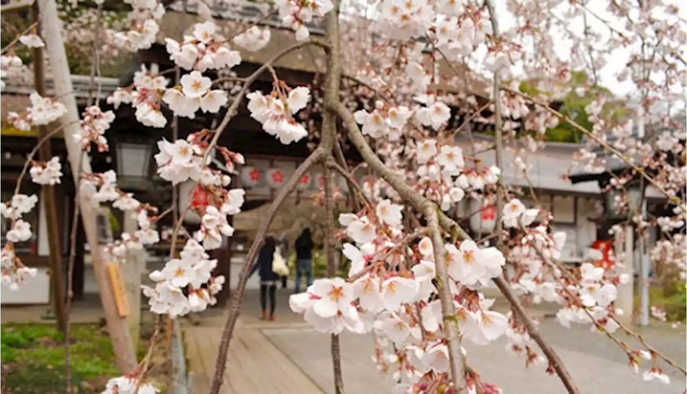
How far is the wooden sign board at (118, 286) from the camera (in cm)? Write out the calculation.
Endpoints: (111, 261), (125, 317)
Real span ~ 37.2 cm
Span in pixels = sqrt((125 - 111)**2 + (317 - 261)**2) = 58 px
Focal length ~ 580 px
Distance from the camera = focal length * real span / span in pixels = 580 * 37.2 / 58 = 372.0 cm
